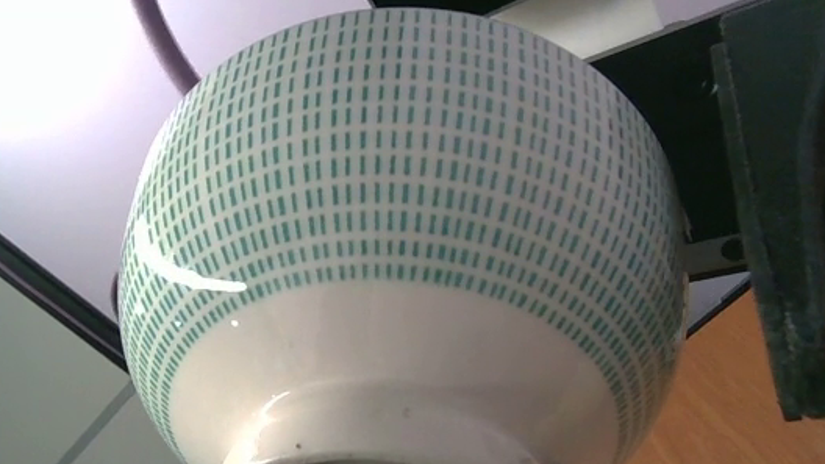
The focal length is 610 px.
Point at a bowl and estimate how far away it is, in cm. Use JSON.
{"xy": [402, 280], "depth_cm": 8.0}
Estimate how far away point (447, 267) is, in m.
0.080
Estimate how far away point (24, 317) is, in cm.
80.9
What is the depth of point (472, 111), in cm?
8.3
